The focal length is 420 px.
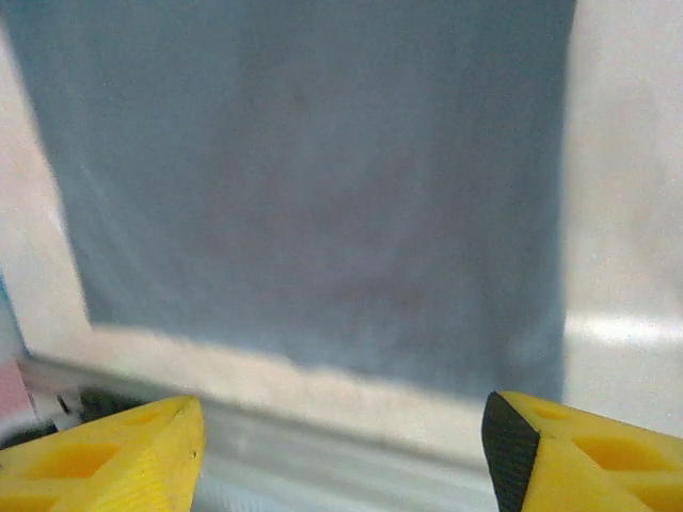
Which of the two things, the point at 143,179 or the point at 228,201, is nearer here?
the point at 228,201

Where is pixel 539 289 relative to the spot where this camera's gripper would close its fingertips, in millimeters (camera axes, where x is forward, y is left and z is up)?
(129, -106, 18)

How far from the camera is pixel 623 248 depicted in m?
0.197

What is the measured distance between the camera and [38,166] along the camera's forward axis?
46.8 cm

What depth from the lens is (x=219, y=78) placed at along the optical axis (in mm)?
297

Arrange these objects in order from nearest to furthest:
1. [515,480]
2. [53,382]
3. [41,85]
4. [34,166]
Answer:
[515,480]
[41,85]
[34,166]
[53,382]

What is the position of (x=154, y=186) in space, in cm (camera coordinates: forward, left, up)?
(36.8, 16.1, 6.3)

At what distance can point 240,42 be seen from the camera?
279 millimetres

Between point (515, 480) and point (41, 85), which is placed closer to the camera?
point (515, 480)

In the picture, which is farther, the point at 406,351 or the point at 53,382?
the point at 53,382

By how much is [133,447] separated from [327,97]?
0.229m

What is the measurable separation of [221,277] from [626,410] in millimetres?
291

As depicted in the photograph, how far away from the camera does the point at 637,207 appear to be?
0.622ft

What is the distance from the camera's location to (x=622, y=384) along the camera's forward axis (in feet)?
0.698

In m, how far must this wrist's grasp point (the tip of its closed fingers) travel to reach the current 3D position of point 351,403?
0.235

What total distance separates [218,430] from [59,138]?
34.1cm

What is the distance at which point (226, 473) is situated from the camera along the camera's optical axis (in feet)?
1.395

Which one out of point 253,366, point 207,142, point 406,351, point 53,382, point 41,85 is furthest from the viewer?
point 53,382

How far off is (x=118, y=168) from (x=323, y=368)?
26.5cm

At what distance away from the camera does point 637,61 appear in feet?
0.577

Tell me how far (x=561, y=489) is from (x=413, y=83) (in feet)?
0.686

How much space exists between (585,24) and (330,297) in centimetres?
20.8

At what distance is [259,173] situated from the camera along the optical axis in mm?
301

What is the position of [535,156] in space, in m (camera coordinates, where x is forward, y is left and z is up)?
(0.206, -0.098, 0.050)

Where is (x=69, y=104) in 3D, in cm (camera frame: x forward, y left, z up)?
(40.3, 25.9, 14.9)

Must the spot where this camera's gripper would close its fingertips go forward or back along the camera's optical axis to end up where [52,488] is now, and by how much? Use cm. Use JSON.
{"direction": "back", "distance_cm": 3.4}

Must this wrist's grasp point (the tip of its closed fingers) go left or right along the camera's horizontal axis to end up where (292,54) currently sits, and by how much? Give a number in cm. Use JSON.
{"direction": "left", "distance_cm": 2.9}
